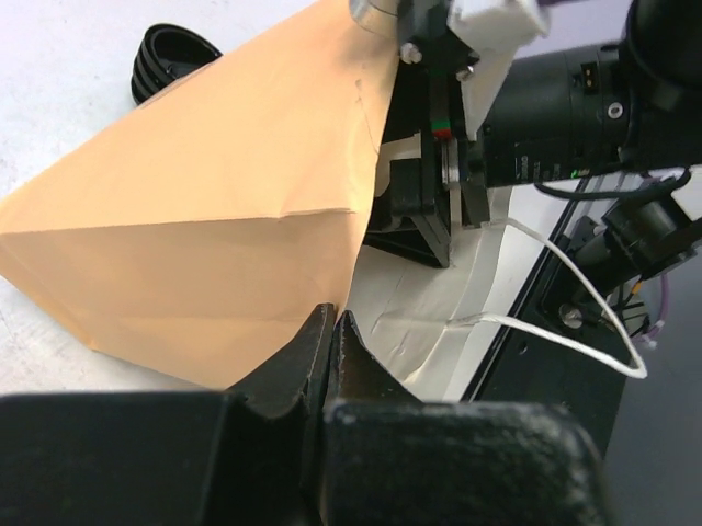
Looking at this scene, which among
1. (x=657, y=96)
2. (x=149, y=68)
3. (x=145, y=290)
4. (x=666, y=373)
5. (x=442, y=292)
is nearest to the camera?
(x=657, y=96)

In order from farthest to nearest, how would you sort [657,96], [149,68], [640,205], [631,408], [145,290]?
1. [631,408]
2. [640,205]
3. [149,68]
4. [145,290]
5. [657,96]

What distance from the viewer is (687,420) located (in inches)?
18.72

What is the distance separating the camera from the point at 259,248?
0.148 m

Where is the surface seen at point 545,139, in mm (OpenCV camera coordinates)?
(83, -54, 181)

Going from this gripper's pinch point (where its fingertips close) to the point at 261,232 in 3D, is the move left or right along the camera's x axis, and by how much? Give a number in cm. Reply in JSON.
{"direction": "left", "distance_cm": 2.4}

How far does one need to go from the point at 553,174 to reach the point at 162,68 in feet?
1.153

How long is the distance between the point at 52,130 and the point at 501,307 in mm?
475

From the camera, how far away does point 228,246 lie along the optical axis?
0.511 ft

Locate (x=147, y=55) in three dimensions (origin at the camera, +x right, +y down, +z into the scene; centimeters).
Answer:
(-18.1, -19.1, 38.3)

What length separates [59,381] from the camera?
0.297 metres

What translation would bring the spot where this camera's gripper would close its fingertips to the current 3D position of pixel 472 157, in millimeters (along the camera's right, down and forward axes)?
(54, -61, 23)

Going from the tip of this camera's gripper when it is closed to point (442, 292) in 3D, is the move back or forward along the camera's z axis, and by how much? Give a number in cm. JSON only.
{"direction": "forward", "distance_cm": 8.6}

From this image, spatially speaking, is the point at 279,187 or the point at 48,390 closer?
the point at 279,187

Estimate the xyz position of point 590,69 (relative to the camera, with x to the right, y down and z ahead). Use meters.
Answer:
(0.097, -0.080, 0.171)

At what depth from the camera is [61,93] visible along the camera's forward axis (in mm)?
414

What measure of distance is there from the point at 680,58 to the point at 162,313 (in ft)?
0.787

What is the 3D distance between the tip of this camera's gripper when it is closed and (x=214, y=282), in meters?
0.058

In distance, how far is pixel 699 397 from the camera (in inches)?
19.66

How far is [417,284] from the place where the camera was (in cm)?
24.1

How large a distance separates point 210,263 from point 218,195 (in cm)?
3.1

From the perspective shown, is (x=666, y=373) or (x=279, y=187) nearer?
(x=279, y=187)

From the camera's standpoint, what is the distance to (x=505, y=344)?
1.452ft

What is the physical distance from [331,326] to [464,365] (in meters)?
0.322

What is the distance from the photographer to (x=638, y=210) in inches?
16.49

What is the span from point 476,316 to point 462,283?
0.75 inches

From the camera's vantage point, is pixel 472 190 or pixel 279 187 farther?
pixel 472 190
